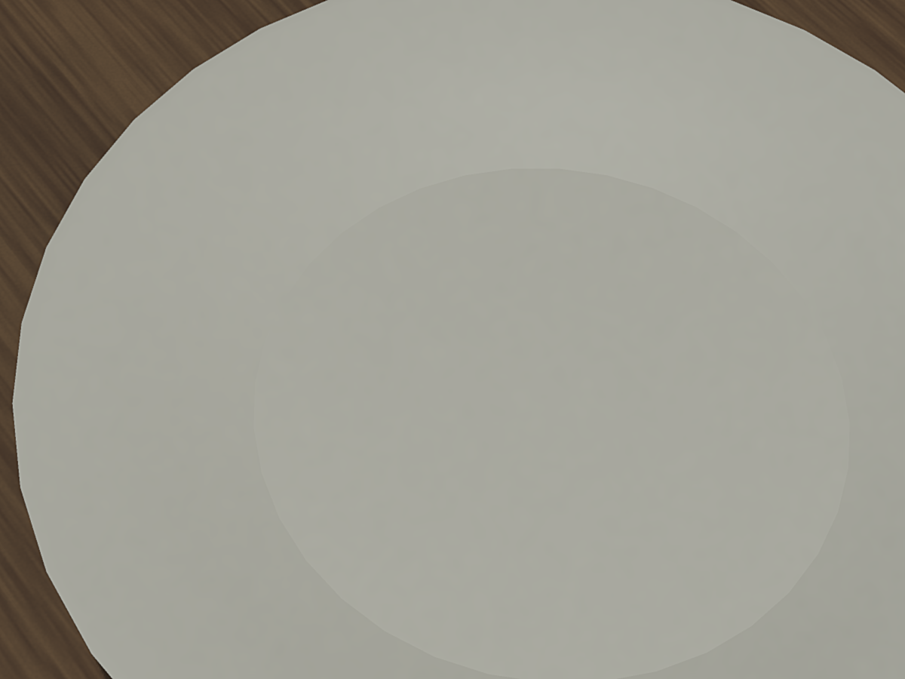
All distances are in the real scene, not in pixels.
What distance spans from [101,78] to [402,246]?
95mm

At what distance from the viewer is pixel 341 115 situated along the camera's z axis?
1.472 ft

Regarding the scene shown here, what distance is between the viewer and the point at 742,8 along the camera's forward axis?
18.11 inches

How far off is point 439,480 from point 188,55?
142 mm

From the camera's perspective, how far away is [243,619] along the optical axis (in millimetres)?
376

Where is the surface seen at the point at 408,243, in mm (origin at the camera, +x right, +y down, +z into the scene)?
(-11, -23, 439)

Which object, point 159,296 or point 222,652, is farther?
point 159,296

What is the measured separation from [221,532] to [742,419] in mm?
121

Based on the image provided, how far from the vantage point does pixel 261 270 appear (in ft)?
1.41

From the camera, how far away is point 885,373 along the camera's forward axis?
42.0 cm

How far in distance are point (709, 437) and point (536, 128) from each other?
0.09 m

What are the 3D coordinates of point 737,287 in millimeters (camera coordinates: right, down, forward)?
(68, -13, 436)

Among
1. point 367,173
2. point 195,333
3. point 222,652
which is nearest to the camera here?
point 222,652

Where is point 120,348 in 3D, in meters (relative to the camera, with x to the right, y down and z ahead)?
(-0.074, 0.002, 0.406)

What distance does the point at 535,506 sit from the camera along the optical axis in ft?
1.32

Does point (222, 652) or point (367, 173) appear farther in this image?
point (367, 173)

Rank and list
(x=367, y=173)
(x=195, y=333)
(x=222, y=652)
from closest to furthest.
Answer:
(x=222, y=652)
(x=195, y=333)
(x=367, y=173)

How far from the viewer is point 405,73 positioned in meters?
0.46

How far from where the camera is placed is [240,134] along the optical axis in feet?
1.44

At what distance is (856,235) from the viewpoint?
1.436ft

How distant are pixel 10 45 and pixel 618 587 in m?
0.21

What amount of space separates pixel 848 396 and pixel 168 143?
0.17 metres

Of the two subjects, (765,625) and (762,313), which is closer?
(765,625)
